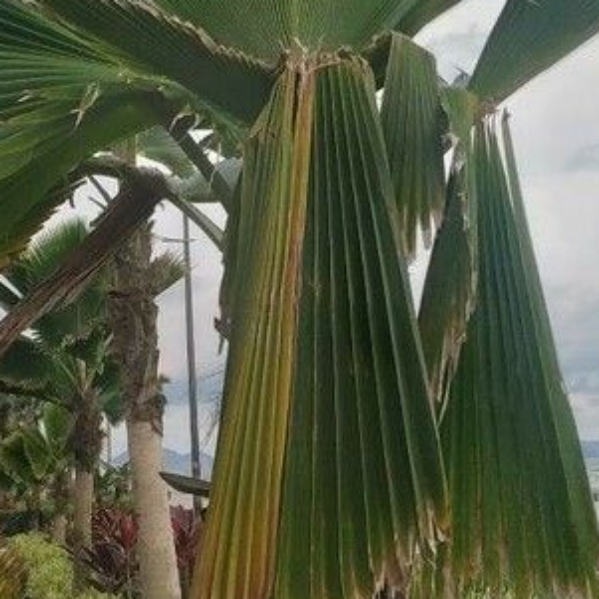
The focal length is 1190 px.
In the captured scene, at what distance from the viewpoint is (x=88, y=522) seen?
1218cm

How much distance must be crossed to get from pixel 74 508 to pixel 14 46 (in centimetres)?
1088

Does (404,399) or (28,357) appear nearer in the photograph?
(404,399)

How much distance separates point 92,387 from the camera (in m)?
12.6

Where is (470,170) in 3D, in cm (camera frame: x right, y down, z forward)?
(26, -19, 186)

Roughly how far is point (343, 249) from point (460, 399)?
0.38 meters

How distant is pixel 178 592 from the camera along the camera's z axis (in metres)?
6.37

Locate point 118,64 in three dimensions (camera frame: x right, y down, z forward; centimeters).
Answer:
(-31, -40, 206)

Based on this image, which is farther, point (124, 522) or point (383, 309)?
point (124, 522)

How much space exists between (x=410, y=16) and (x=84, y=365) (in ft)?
34.7

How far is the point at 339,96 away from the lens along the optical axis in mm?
1783

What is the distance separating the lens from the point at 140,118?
2.30 meters

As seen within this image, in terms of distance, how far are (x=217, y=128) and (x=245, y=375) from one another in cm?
87

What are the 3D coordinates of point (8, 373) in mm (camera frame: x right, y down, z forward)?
(-3000, 756, 12145)

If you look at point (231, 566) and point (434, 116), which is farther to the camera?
point (434, 116)

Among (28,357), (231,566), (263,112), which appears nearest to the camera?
(231,566)

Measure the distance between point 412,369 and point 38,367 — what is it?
1100 centimetres

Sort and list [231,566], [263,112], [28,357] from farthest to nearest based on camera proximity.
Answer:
1. [28,357]
2. [263,112]
3. [231,566]

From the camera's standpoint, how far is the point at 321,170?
176cm

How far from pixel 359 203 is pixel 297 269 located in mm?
152

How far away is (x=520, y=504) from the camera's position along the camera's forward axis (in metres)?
1.87

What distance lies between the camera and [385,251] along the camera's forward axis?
5.64 ft

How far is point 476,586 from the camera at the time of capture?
2.00 m
